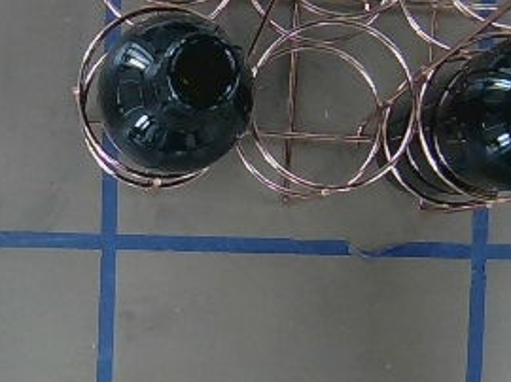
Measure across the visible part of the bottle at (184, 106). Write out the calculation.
Actual span ≈ 6.8 cm
Edge pixels: (120, 41), (228, 150)
Apparent span = √((228 - 120)² + (150 - 41)²) = 153 px
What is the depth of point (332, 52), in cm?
50.4
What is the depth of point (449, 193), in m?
0.507
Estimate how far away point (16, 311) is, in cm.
55.3
